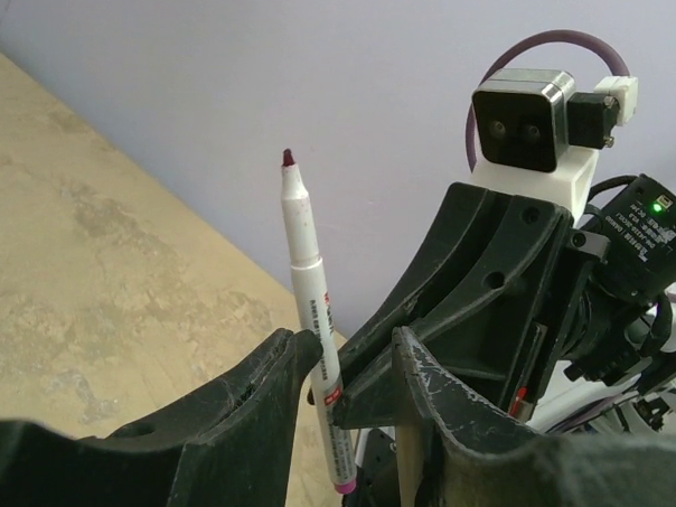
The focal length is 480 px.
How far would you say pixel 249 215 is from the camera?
745mm

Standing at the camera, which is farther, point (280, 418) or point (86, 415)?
point (86, 415)

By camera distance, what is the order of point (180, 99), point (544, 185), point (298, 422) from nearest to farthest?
point (544, 185) < point (298, 422) < point (180, 99)

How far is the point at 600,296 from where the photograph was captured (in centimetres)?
26.9

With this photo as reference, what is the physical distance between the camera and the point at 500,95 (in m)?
0.21

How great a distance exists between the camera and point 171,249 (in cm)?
62.7

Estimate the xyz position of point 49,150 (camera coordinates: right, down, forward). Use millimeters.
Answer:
(-350, -126, 610)

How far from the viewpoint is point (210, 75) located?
2.241 feet

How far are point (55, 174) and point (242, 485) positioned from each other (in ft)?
2.01

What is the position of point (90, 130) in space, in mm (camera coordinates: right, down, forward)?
(-346, -173, 697)

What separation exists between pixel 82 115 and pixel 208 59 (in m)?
0.22

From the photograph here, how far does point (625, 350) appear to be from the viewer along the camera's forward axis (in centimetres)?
28.9

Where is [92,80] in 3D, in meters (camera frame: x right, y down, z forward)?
(-0.355, -0.251, 0.721)

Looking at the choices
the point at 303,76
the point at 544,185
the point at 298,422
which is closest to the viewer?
the point at 544,185

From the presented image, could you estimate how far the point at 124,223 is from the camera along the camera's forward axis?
0.60 m

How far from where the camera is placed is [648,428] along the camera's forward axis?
112.7 cm

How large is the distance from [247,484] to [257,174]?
0.67 meters

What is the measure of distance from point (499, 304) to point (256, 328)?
460mm

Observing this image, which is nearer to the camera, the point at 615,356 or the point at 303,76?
the point at 615,356

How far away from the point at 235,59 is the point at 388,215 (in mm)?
301

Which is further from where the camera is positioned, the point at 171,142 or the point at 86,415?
the point at 171,142

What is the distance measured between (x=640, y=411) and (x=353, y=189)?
1.02 meters

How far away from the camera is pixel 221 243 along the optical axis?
708 millimetres
